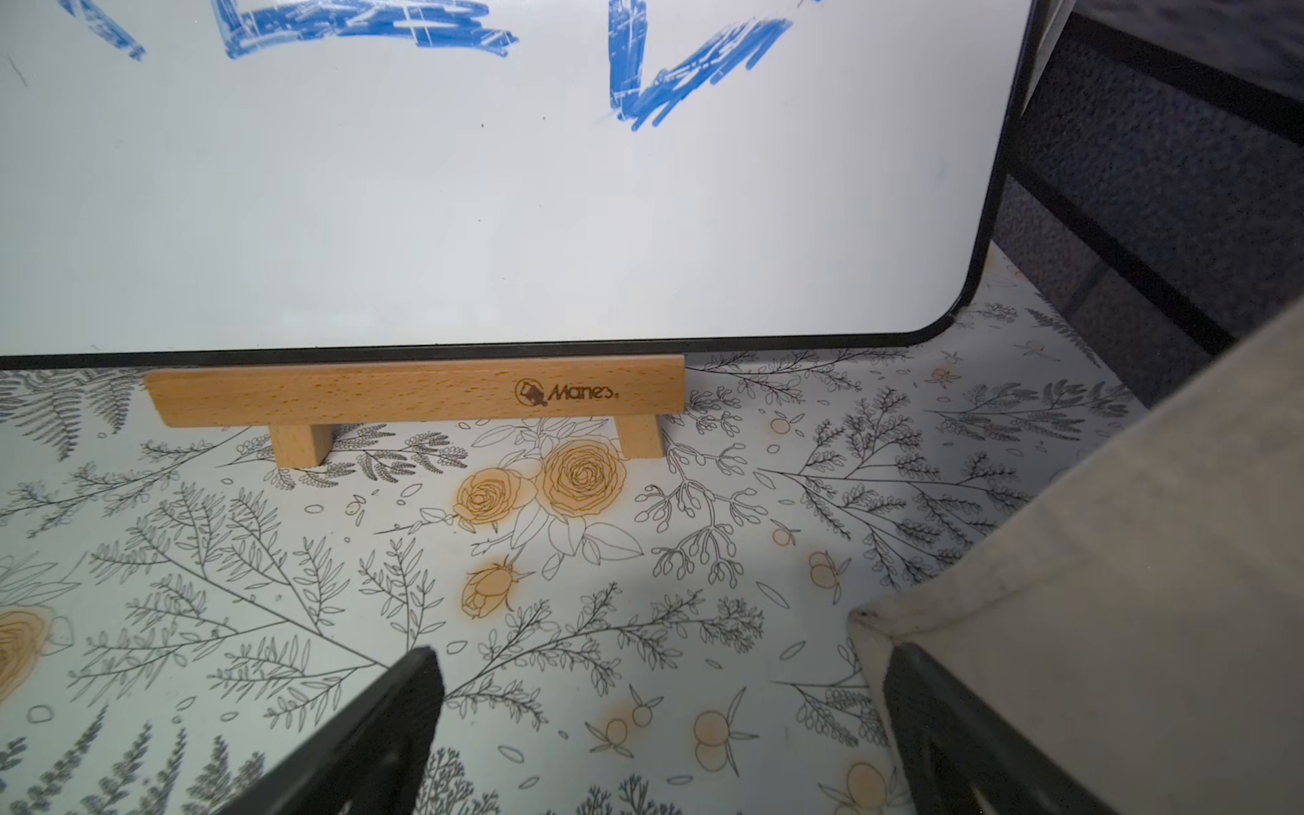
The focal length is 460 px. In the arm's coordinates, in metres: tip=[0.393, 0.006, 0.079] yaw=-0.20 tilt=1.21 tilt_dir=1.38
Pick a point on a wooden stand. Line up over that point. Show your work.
Wooden stand: at (301, 400)
Going straight down, the gripper lands at: (664, 736)
Offset right in the image ≈ -0.129 m
Offset up in the image ≈ 0.084 m
Image right, in the arm's axes = (cos(yaw), sin(yaw)) = (cos(-0.20), sin(-0.20)) = (0.980, -0.199)
Image up, in the arm's axes = (-sin(yaw), cos(yaw)) = (0.199, 0.980)
Move = offset right × image right + offset up × image up = -0.129 × (0.980, -0.199) + 0.084 × (0.199, 0.980) = (-0.110, 0.108) m
Goal = tip + move = (0.393, 0.006) + (-0.110, 0.108) = (0.283, 0.114) m
Length of the move = √((-0.110)² + 0.108²) = 0.154 m
Lined up before the move (within 0.02 m)? 0.154 ≥ 0.02, so no
